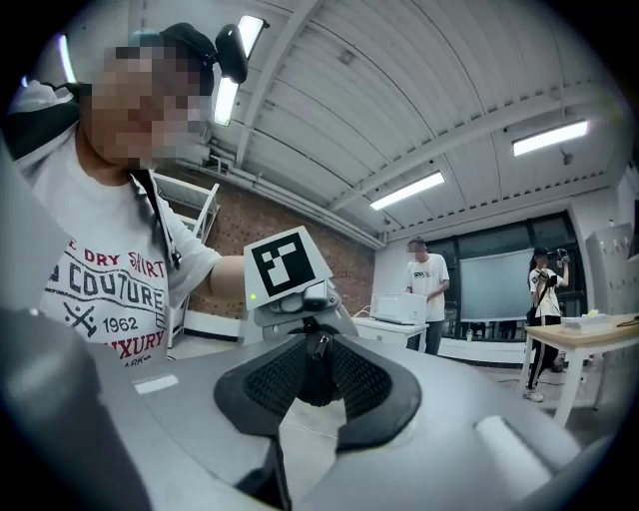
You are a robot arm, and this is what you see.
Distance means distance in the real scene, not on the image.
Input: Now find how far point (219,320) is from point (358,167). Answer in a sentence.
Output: The estimated distance from point (219,320) to point (358,167) is 3.43 m.
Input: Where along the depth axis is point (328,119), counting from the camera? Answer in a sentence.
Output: The distance from the camera to point (328,119) comes out to 1.53 m.
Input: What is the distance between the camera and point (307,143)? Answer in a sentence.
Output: From the lens, point (307,143) is about 1.92 m away.
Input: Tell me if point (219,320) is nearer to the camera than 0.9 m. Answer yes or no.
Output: no
